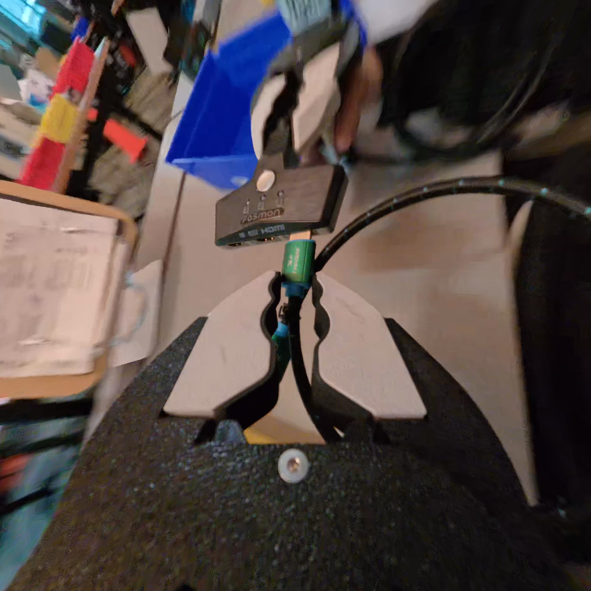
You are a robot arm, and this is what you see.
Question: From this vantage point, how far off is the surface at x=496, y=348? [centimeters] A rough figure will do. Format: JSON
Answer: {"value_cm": 21}

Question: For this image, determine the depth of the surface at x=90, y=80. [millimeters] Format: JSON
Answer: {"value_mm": 1532}

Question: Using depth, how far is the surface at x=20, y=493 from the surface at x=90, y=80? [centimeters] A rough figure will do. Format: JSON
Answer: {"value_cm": 343}

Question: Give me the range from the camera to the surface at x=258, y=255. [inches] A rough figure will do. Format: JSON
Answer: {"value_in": 16}

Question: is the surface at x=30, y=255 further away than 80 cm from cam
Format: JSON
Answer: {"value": false}

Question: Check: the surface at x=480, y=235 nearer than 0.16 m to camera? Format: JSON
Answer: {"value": false}

